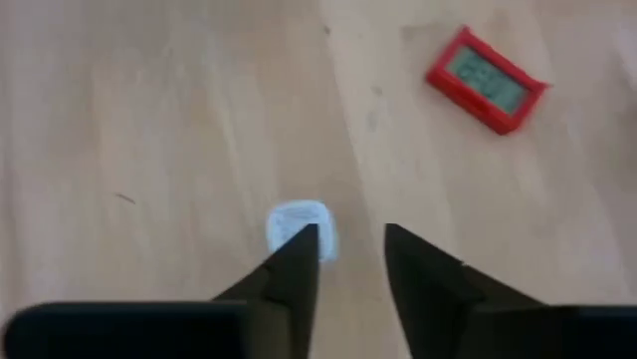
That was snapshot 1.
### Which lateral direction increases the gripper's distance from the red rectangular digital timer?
left

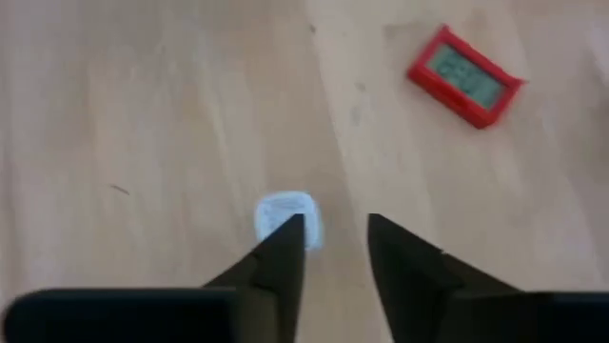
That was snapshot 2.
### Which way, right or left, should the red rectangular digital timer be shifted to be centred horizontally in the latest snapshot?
left

